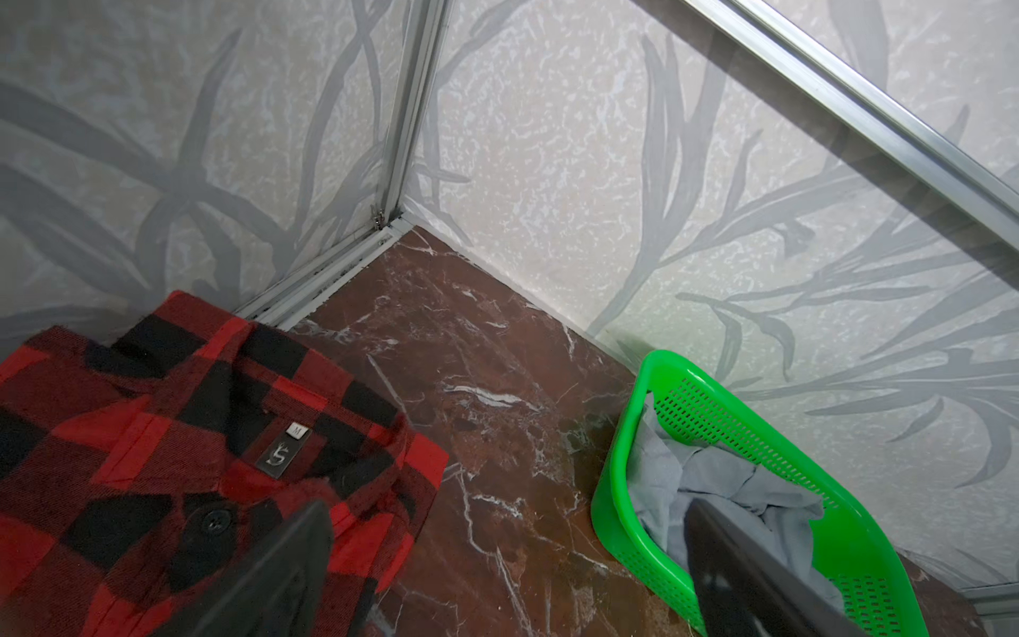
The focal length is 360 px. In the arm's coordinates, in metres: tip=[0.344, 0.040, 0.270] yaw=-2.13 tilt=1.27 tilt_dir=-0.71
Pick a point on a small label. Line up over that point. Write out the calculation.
Small label: pixel (274, 461)
Where the gripper would land: (372, 616)
Offset right in the picture ≈ -0.081 m
Offset up in the picture ≈ 0.072 m
Picture right, in the arm's axes = (cos(yaw), sin(yaw)) = (cos(-2.13), sin(-2.13)) = (-0.531, -0.848)
Picture up, in the arm's axes = (-sin(yaw), cos(yaw)) = (0.848, -0.531)
Move = offset right * picture right + offset up * picture up = -0.081 * (-0.531, -0.848) + 0.072 * (0.848, -0.531) = (0.104, 0.030) m
New position = tip + move = (0.344, 0.040) + (0.104, 0.030) = (0.448, 0.070) m
Distance to move = sqrt(0.104^2 + 0.030^2) = 0.108 m
Lined up already (within 0.02 m)? 0.108 >= 0.02, so no
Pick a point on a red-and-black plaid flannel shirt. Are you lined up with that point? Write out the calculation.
Red-and-black plaid flannel shirt: pixel (139, 425)
Where the gripper would land: (372, 616)
Offset right in the picture ≈ -0.150 m
Offset up in the picture ≈ 0.074 m
Picture right, in the arm's axes = (cos(yaw), sin(yaw)) = (cos(-2.13), sin(-2.13)) = (-0.531, -0.848)
Picture up, in the arm's axes = (-sin(yaw), cos(yaw)) = (0.848, -0.531)
Move = offset right * picture right + offset up * picture up = -0.150 * (-0.531, -0.848) + 0.074 * (0.848, -0.531) = (0.142, 0.088) m
New position = tip + move = (0.344, 0.040) + (0.142, 0.088) = (0.486, 0.128) m
Distance to move = sqrt(0.142^2 + 0.088^2) = 0.167 m
Lined up (within 0.02 m)? 0.167 >= 0.02, so no
